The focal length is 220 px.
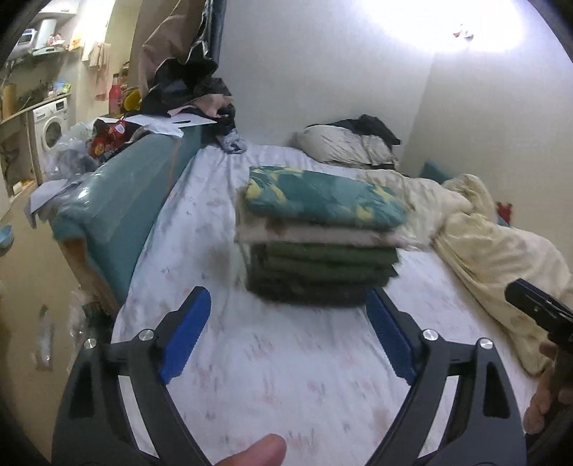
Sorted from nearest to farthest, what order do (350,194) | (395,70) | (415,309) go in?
(350,194), (415,309), (395,70)

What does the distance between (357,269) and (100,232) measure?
416 mm

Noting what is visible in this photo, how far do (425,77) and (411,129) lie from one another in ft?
1.504

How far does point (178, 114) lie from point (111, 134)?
11.39 inches

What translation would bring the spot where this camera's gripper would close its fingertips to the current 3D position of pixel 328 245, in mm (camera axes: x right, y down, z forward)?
(69, -11, 233)

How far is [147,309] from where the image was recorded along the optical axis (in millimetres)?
309

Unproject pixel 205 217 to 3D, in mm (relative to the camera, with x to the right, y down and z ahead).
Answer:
(-218, -35, 560)

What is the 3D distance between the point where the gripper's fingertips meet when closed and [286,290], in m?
0.271

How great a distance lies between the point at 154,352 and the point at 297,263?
30.2 cm

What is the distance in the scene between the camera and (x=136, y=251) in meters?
0.358

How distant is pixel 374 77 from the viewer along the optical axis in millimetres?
1115

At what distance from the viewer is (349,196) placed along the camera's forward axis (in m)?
0.377

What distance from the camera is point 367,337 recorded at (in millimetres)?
394

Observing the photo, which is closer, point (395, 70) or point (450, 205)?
point (450, 205)

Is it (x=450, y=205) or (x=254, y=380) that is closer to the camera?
(x=254, y=380)

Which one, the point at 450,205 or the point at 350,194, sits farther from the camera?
the point at 450,205

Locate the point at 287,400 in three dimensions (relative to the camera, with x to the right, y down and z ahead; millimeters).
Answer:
(0, 268, 273)

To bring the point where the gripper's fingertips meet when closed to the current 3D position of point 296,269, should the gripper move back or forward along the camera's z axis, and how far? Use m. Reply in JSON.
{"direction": "forward", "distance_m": 0.231}

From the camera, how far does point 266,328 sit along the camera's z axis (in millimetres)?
372

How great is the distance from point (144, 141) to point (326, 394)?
0.640 metres

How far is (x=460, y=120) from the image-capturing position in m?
0.925

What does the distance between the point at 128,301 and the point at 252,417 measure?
0.281m

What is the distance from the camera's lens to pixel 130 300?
0.303 m

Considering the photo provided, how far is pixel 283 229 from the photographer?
35.8 centimetres

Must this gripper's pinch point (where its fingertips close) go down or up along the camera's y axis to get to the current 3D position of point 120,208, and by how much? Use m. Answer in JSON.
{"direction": "up", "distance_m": 0.070}

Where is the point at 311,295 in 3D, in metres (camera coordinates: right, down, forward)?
(0.044, 0.118, 0.394)

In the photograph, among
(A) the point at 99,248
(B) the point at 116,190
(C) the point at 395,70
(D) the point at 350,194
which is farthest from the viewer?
(C) the point at 395,70
